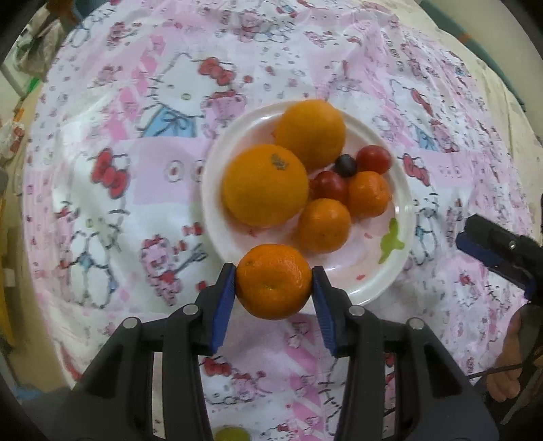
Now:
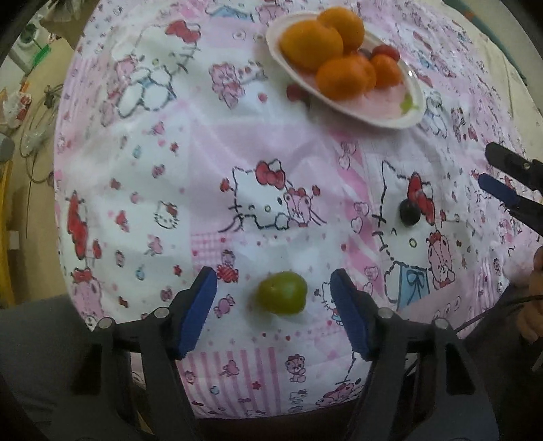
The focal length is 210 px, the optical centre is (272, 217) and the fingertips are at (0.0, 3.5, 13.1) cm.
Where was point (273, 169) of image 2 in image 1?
[218, 363]
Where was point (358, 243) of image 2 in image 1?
[303, 401]
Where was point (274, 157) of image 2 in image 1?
[218, 354]
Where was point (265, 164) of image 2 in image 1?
[211, 359]
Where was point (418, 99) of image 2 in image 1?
[407, 228]
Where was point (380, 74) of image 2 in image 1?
[362, 204]
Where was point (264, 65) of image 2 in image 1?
[203, 231]
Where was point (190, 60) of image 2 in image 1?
[119, 234]
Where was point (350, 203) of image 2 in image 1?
[296, 378]
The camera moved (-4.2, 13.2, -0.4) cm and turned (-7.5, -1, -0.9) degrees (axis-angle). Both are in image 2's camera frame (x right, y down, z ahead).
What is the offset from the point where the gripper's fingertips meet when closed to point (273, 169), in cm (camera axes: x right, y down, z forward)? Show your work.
Same point in image 1: (218, 363)
Lens distortion: too large to triangulate
Depth: about 15.2 cm
Right of the camera = (x - centre x) * depth / focal length = (273 - 272) * 15.2 / 210 = 0.1 cm
Down from the camera = (y - centre y) * depth / focal length = (169 - 217) * 15.2 / 210 = -3.5 cm
From the fingertips = (right, down, depth) - fingertips = (0.1, -3.5, 15.2) - (0.0, 3.5, 13.1) = (0.1, -7.0, 2.1) cm
Between the fingers? no
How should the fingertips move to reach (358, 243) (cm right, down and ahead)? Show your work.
Same point in image 1: (303, 401)
Lens distortion: too large to triangulate
Depth: about 16.1 cm
Right of the camera: about 7.1 cm
Down from the camera: about 2.1 cm
From the fingertips = (right, down, depth) - fingertips = (7.1, 2.1, 16.1) - (0.0, 3.5, 13.1) = (7.1, -1.4, 3.0) cm
Between the fingers? no
